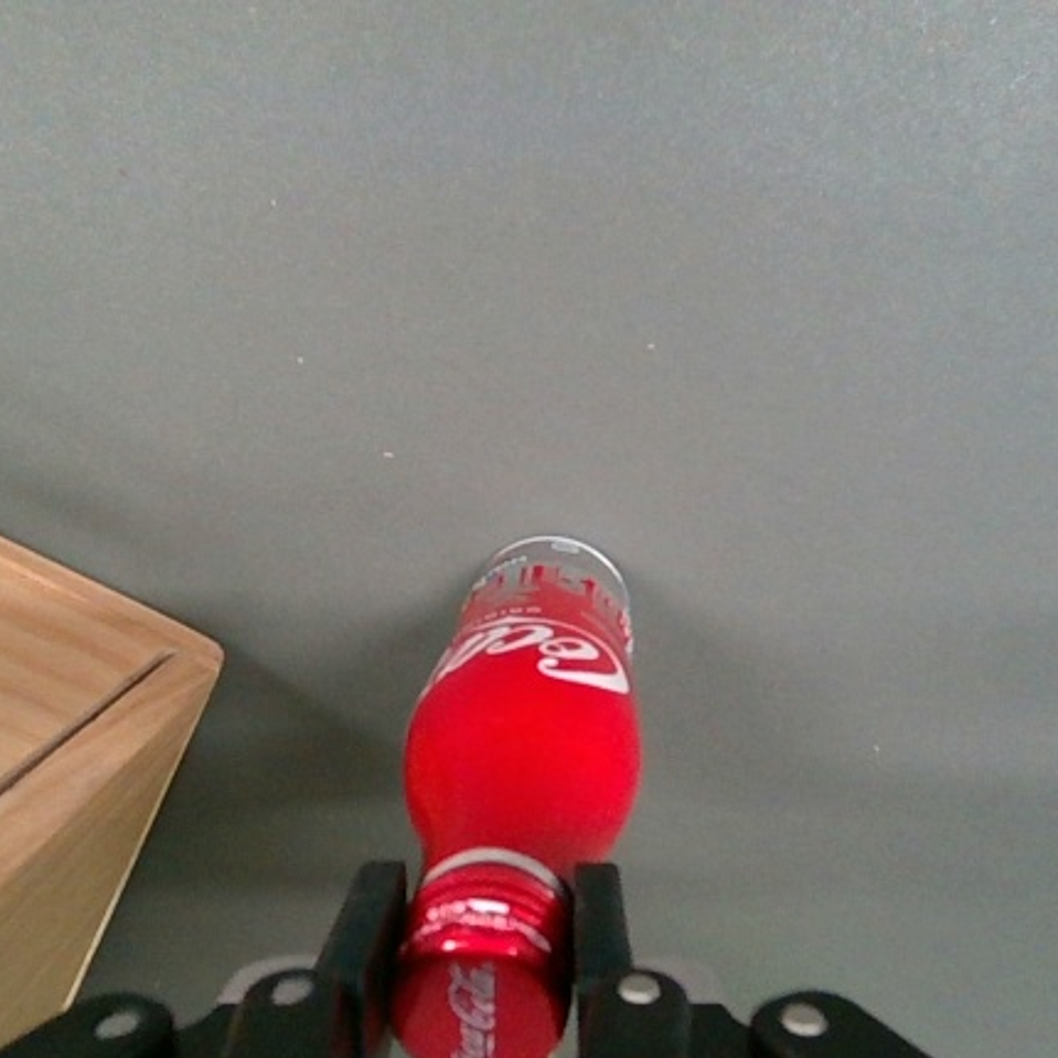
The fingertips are 16.3 cm off the table.
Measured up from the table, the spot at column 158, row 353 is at 0.0 cm.
